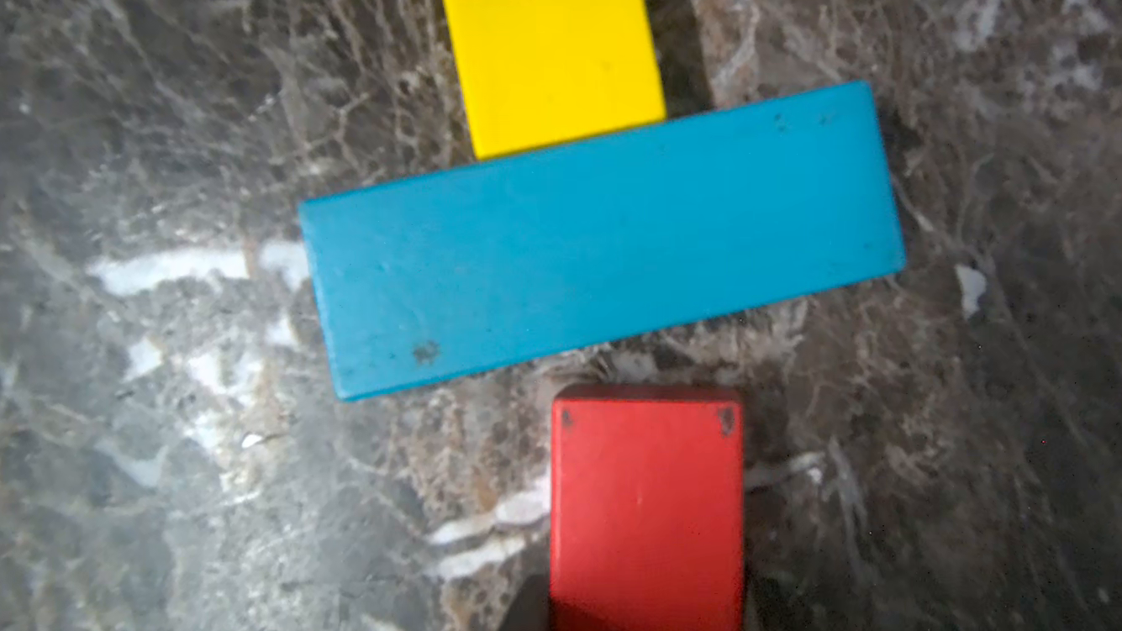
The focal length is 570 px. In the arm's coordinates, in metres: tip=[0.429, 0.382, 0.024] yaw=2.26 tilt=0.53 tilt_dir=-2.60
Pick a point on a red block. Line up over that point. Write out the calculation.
Red block: at (645, 531)
Going straight down, the gripper lands at: (639, 605)
Error right in the picture ≈ 0.000 m
Error up in the picture ≈ 0.016 m
Picture right, in the arm's axes = (cos(yaw), sin(yaw)) = (cos(2.26), sin(2.26)) = (-0.636, 0.772)
Picture up, in the arm's axes = (-sin(yaw), cos(yaw)) = (-0.772, -0.636)
Move = error right × picture right + error up × picture up = 0.000 × (-0.636, 0.772) + 0.016 × (-0.772, -0.636) = (-0.012, -0.010) m
Goal = tip + move = (0.429, 0.382) + (-0.012, -0.010) = (0.417, 0.372) m
Length of the move = √((-0.012)² + (-0.010)²) = 0.016 m
Already lined up (within 0.02 m)? 0.016 < 0.02, so yes
